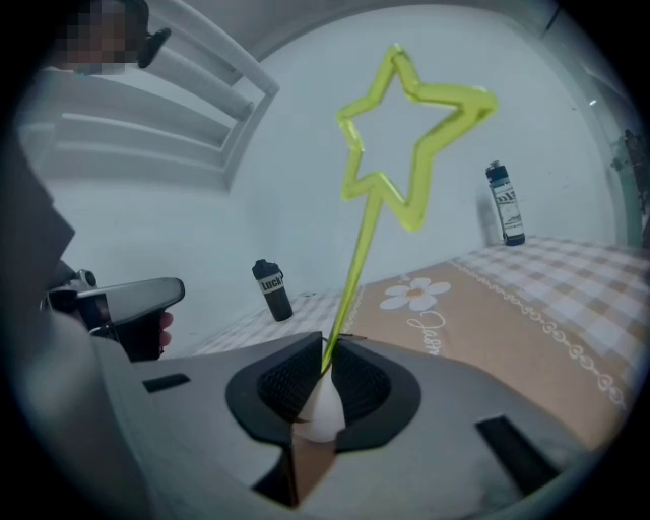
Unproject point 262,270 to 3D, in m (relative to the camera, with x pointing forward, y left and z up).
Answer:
(0.479, 0.208, -0.042)

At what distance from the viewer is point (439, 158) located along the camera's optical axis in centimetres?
42.0

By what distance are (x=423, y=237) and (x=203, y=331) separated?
0.92 meters

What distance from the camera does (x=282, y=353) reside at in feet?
0.23

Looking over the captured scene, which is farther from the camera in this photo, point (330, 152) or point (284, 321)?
point (330, 152)

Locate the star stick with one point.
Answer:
(356, 256)

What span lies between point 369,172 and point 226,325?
0.87m

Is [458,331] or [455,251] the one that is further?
[455,251]

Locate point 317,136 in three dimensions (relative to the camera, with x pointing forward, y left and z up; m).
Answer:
(0.556, 0.037, 0.518)

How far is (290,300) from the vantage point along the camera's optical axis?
690mm

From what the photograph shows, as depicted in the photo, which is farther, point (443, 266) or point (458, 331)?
point (443, 266)

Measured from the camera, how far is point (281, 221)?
0.68 metres

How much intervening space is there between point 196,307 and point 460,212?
106.6 cm

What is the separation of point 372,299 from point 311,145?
0.65m

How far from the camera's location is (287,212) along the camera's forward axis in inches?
26.00

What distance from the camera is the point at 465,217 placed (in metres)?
0.42

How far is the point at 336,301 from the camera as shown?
513mm

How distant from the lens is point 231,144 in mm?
735
